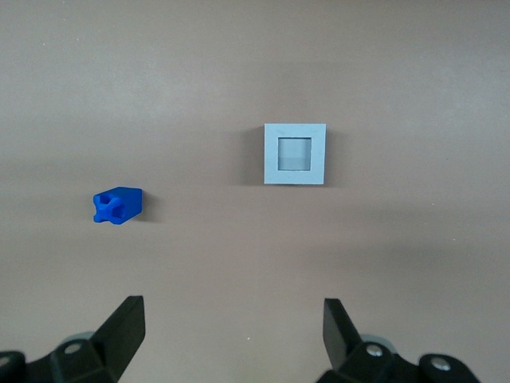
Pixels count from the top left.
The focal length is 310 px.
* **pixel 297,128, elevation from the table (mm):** 81
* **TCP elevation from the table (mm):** 400
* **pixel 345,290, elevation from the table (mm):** 0
